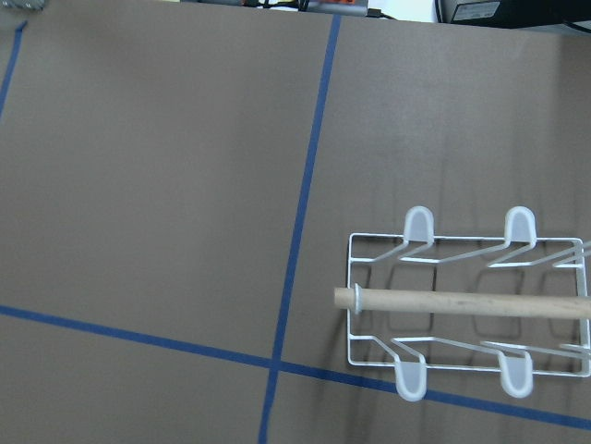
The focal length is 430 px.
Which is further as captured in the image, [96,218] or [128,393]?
[96,218]

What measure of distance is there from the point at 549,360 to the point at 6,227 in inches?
24.16

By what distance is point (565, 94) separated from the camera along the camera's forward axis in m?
0.453

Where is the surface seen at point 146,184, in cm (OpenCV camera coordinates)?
(-17.4, -4.2, 49.5)

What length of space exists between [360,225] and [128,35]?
14.50 inches

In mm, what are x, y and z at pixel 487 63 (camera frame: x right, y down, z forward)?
(209, -172, 468)

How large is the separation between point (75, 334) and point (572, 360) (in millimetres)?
519

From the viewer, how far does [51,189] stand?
50.9cm

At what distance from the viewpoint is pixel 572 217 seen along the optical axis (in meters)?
0.434

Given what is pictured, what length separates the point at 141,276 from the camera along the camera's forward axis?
479 millimetres

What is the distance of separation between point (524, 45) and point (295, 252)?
1.102 ft

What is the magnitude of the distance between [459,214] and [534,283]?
0.326 ft

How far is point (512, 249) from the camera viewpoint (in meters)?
0.435

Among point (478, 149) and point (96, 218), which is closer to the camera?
point (478, 149)

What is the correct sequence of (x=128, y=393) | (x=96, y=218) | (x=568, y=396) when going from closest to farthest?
(x=568, y=396), (x=128, y=393), (x=96, y=218)

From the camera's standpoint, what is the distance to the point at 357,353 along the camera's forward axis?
437 millimetres

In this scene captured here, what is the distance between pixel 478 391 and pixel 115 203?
1.438ft

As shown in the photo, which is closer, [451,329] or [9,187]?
[451,329]

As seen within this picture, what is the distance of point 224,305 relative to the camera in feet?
1.518

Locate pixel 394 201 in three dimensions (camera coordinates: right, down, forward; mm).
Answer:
(105, -21, 458)

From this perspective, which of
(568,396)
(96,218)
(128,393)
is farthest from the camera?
(96,218)

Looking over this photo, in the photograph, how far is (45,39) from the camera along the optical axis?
54.1 cm

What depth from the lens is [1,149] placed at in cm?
52.5
